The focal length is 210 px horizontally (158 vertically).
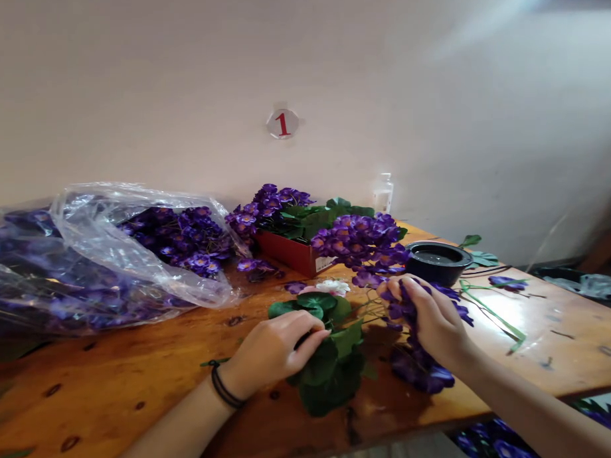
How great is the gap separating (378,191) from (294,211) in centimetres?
40.8

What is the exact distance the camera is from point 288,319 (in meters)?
0.234

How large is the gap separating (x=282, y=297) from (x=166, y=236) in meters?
0.399

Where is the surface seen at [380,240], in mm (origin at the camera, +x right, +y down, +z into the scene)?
(123, 25, 365)

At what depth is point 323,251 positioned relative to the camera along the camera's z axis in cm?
39.7

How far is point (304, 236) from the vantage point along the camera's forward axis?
1.644ft

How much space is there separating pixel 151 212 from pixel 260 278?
385mm

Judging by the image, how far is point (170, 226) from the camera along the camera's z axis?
0.536 meters

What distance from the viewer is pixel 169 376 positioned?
0.891 ft

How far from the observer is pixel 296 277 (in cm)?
49.5

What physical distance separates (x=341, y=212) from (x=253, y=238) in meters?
0.275

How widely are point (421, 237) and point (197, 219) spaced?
2.247 ft

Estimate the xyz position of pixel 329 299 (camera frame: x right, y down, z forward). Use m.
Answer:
(0.036, 0.146, 0.329)

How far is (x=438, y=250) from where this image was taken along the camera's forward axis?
496mm

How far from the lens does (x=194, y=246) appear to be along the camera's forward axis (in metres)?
0.553

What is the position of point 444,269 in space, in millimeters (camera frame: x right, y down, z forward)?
(271, 107, 447)

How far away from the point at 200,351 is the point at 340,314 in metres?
0.235

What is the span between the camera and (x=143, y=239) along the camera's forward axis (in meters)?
0.512
